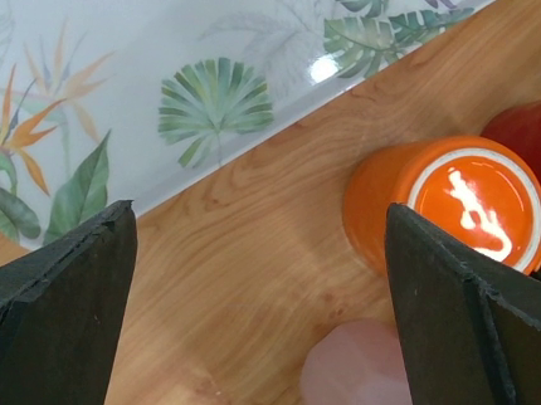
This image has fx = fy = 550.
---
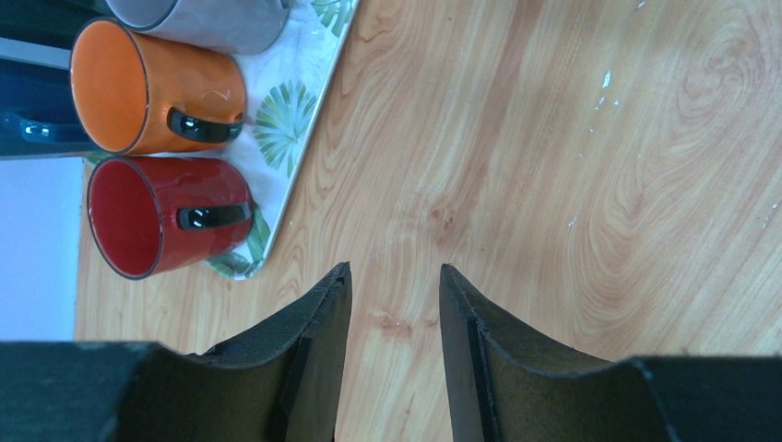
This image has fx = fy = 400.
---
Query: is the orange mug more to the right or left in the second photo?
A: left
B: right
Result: A
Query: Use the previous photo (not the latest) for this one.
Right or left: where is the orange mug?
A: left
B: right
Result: B
